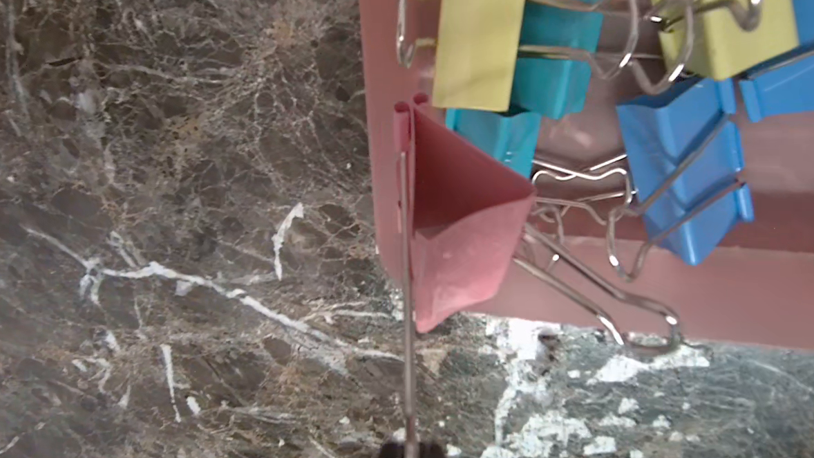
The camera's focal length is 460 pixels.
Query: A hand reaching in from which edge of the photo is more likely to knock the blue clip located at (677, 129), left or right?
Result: right
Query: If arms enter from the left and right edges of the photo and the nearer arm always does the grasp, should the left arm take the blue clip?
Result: no
